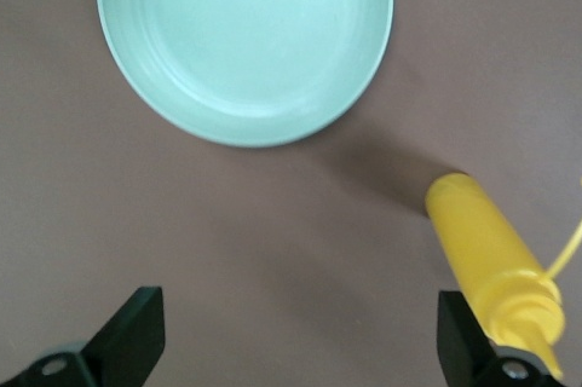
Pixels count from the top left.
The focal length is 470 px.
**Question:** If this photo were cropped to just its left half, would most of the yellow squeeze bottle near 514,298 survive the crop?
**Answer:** No

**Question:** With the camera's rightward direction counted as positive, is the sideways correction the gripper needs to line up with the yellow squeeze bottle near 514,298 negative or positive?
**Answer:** Positive

